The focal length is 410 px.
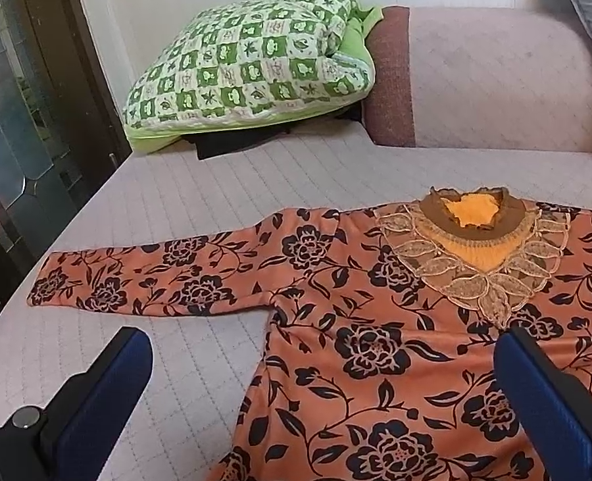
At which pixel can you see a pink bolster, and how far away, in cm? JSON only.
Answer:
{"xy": [493, 78], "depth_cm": 63.3}

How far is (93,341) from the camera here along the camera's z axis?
1.557 feet

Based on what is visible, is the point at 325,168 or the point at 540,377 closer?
the point at 540,377

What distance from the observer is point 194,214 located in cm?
65.3

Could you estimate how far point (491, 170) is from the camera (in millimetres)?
619

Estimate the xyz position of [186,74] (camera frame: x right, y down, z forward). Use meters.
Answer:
(-0.210, -0.309, 0.692)

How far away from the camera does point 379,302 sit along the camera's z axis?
0.444 meters

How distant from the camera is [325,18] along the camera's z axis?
27.62 inches

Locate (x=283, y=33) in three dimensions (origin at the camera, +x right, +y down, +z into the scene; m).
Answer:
(-0.024, -0.338, 0.600)

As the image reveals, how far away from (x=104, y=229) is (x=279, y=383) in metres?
0.484

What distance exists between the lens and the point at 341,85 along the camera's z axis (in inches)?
24.13

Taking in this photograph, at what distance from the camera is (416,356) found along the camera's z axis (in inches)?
14.78

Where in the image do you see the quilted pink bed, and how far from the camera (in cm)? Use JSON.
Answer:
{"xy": [191, 216], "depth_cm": 65.2}

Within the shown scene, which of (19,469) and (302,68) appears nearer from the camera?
(19,469)

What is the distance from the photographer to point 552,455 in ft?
0.225

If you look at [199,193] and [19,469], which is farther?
[199,193]

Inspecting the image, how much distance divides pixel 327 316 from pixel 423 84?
493mm

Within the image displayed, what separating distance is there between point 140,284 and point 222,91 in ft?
1.208

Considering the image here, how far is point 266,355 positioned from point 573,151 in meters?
0.669

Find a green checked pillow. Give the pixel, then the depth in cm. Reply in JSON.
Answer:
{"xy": [250, 58], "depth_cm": 63.1}
